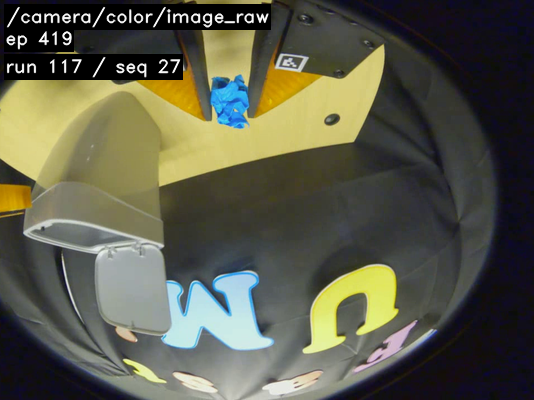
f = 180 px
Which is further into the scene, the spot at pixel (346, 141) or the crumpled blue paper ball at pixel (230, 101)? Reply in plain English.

The spot at pixel (346, 141) is deeper.

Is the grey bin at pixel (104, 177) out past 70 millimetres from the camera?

Yep

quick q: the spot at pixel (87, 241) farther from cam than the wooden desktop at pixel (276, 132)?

Nope

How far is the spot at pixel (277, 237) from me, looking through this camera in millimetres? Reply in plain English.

It's 478 millimetres away.

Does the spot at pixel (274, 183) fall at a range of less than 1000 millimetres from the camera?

Yep

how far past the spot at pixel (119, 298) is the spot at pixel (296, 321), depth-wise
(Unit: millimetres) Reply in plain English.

That's about 194 millimetres.

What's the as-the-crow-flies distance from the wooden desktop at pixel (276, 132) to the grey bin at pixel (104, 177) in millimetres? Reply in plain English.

About 419 millimetres.

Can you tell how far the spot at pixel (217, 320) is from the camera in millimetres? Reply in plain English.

That's 385 millimetres.

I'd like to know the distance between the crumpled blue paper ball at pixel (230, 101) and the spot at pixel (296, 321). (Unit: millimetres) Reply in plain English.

The distance is about 569 millimetres.

